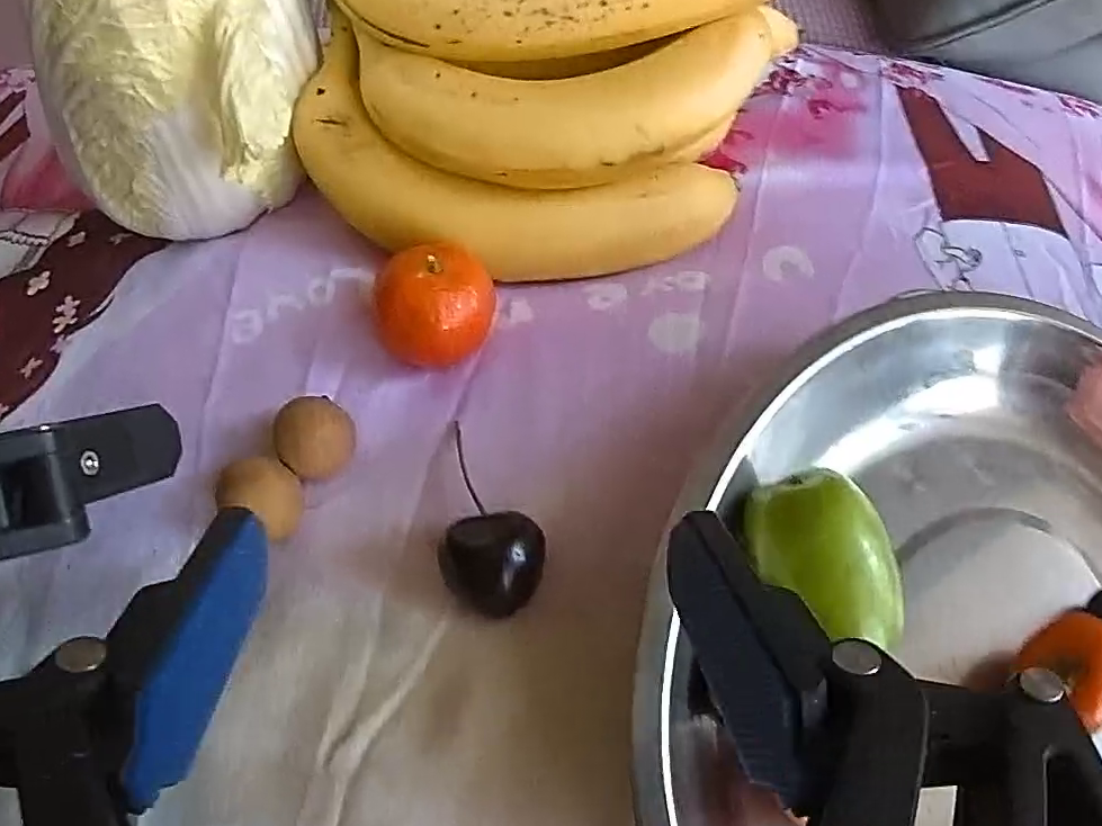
### Looking through the camera, which side of the green fruit located at 825,555 does the dark cherry located at 492,562 not sit on, left or right?
right

### A lid slides in horizontally and hides the green fruit located at 825,555 only after hiding the small tangerine located at 435,305. From which side of the image does it enter: right or left?
left

### Split the photo with one vertical cut so the napa cabbage and the small tangerine located at 435,305 land in different parts: is the napa cabbage in the left or right part?
left

### Gust hitting the napa cabbage on its outward-facing side: would it move left or right in the photo?
right

### Which vertical edge of the frame is not the closest one to the steel bowl located at 1012,350, right or left?
left

